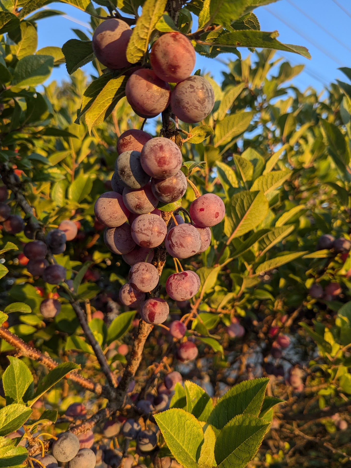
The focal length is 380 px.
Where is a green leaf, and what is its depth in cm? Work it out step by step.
Position in the image: (238, 402)
Edge pixels: (208, 423), (268, 380)
Span in pixels = √((268 − 208)² + (423 − 380)²) = 74 px
Real span ≈ 4.6 cm
Distance = focal length × real span ÷ span in pixels = 380 × 4.6 ÷ 74 = 23.6 cm
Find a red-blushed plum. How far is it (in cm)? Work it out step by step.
Position in the image: (172, 57)
Edge pixels: (172, 31), (173, 82)
Span in pixels = √((173 − 172)² + (82 − 31)²) = 51 px
Real span ≈ 2.5 cm
Distance = focal length × real span ÷ span in pixels = 380 × 2.5 ÷ 51 = 18.6 cm
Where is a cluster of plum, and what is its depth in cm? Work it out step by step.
Position in the image: (160, 74)
Edge pixels: (95, 29), (209, 112)
Span in pixels = √((209 − 95)² + (112 − 29)²) = 141 px
Real span ≈ 7.3 cm
Distance = focal length × real span ÷ span in pixels = 380 × 7.3 ÷ 141 = 19.7 cm
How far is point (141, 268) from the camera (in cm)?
23.6
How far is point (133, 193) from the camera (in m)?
0.218
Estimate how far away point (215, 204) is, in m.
0.240
